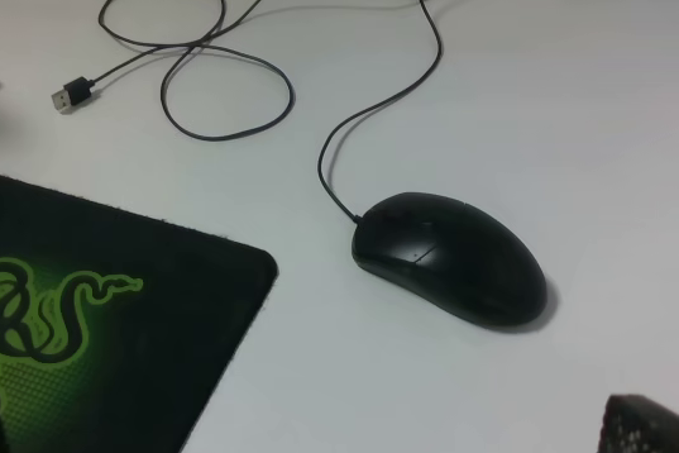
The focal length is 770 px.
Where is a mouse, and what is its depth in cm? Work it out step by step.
Location: (430, 243)
Edge pixels: (367, 211), (545, 302)
Span in pixels = √((545 − 367)² + (302 − 211)²) = 200 px
Real span ≈ 11.1 cm
Distance = focal length × real span ÷ span in pixels = 770 × 11.1 ÷ 200 = 42.7 cm
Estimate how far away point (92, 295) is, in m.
0.459
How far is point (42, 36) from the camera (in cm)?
63.7
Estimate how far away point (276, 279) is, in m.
0.456
